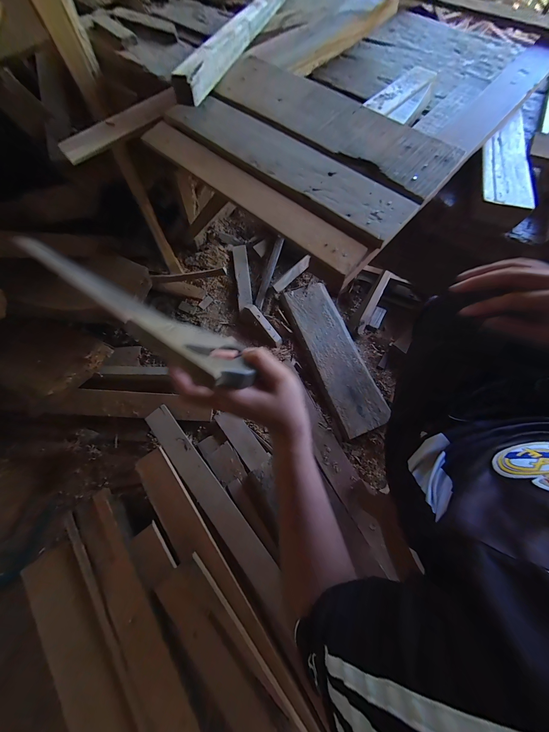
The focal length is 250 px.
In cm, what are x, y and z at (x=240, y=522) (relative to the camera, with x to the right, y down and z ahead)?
(-11.3, 51.7, 81.4)

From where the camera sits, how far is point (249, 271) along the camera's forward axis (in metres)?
1.18

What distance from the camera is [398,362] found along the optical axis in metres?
1.04

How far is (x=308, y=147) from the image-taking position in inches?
16.07

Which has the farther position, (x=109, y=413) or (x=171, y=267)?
(x=171, y=267)

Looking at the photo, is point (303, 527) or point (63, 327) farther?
point (63, 327)

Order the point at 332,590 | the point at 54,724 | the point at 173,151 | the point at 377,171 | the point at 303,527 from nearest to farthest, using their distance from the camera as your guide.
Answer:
the point at 332,590
the point at 303,527
the point at 377,171
the point at 173,151
the point at 54,724

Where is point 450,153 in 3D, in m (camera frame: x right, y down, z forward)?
(0.276, -0.333, 0.386)

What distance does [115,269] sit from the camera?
93.8 centimetres

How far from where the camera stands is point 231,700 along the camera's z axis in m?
0.60

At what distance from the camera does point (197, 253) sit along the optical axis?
118.5cm

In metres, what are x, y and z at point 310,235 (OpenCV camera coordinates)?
(0.052, -0.189, 0.357)

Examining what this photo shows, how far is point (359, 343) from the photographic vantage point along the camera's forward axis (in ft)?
3.66

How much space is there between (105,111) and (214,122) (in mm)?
458

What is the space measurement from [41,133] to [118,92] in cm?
38.2

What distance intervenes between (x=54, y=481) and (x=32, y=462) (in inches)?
4.53

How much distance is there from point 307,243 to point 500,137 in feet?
1.44

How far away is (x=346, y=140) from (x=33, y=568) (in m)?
1.28

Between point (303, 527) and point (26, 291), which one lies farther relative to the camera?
point (26, 291)

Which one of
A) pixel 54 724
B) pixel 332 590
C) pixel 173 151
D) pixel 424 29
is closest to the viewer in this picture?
pixel 332 590

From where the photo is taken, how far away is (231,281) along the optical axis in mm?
1171

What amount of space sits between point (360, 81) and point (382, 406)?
3.077 feet

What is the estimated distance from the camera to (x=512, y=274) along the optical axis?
27.8cm
